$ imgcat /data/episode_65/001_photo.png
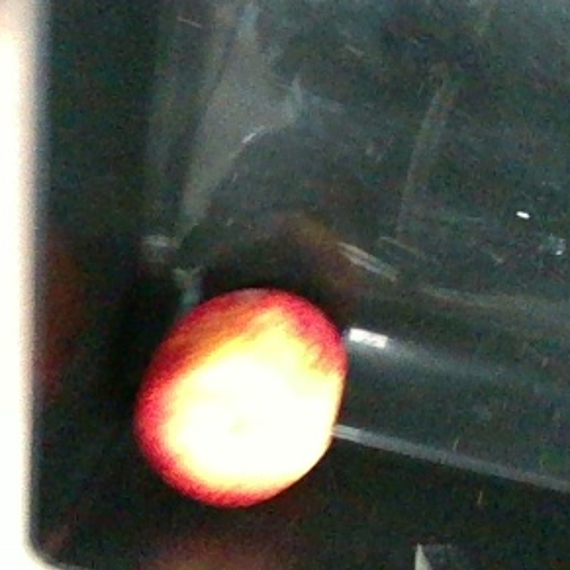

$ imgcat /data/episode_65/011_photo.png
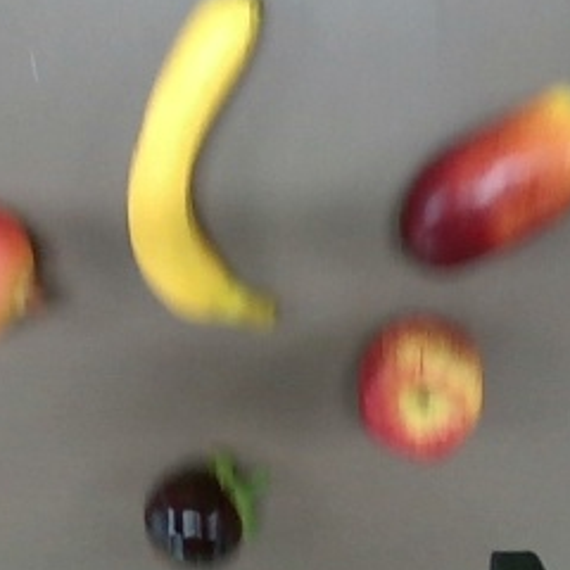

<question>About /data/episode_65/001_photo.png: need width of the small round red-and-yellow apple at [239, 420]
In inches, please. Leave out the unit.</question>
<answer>2.8</answer>
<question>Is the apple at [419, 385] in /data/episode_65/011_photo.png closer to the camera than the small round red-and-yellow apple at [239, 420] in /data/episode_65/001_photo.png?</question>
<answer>No.</answer>
